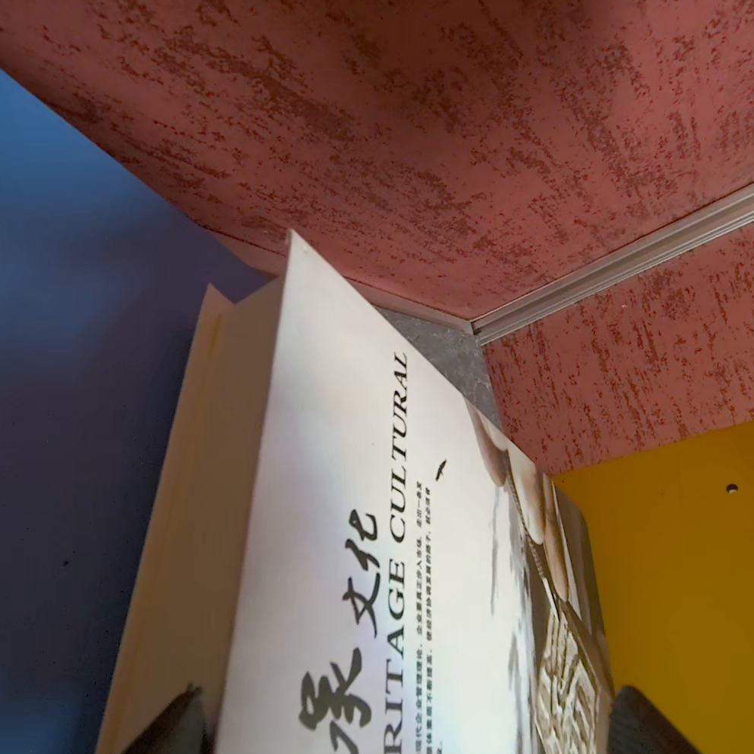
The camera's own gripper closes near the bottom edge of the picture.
Q: What is the remaining forward travel for the fingers to reach the large white book near 365,591 in centimeters? Leave out the unit.
A: 5.1
Q: need to line the fingers up with the large white book near 365,591, which way, left or right?
A: left
